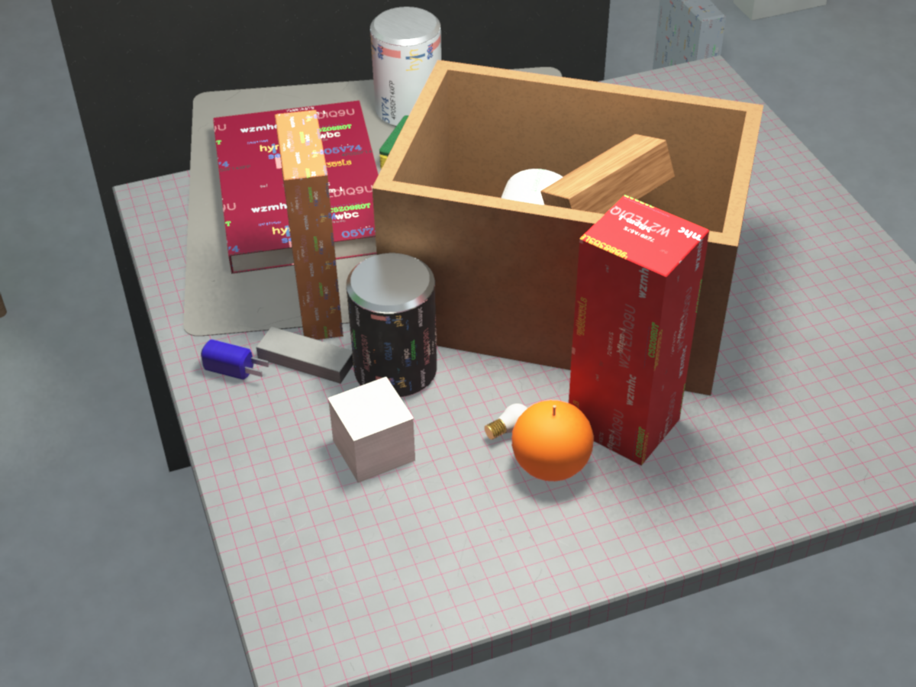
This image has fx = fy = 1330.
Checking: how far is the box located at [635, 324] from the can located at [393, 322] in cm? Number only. 20.6
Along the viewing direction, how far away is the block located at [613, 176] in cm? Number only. 113.6
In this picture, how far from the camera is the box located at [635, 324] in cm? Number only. 100.3
